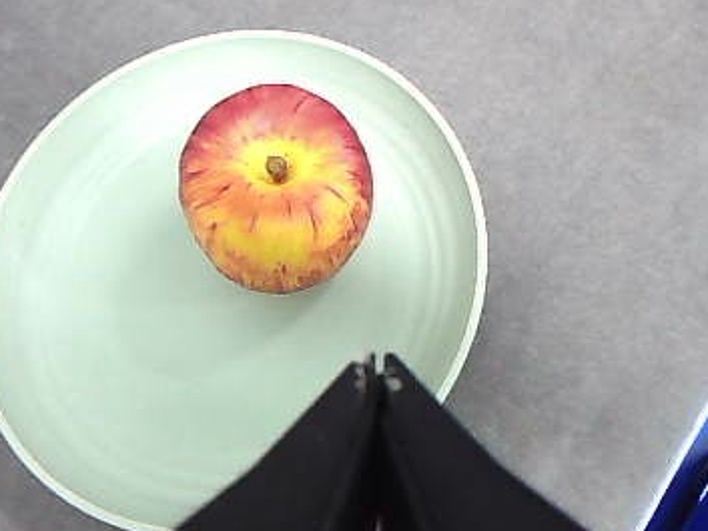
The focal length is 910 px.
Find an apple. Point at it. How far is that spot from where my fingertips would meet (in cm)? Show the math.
Where the fingertips would meet: at (375, 385), depth ≈ 13.3 cm
Apple: at (273, 165), depth ≈ 29.9 cm
Ahead = object depth - fingertip depth = 29.9 - 13.3 = 16.6 cm
Right of the fingertips ≈ -3.3 cm
Down from the fingertips ≈ -3.9 cm
Straight-line distance = sqrt(ahead^2 + right^2 + down^2) = sqrt(16.6^2 + (-3.3)^2 + (-3.9)^2) = 17.4 cm
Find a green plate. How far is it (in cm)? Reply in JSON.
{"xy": [141, 379], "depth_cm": 35.5}
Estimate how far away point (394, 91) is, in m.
0.361
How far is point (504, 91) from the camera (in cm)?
38.3
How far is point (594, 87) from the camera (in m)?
0.377
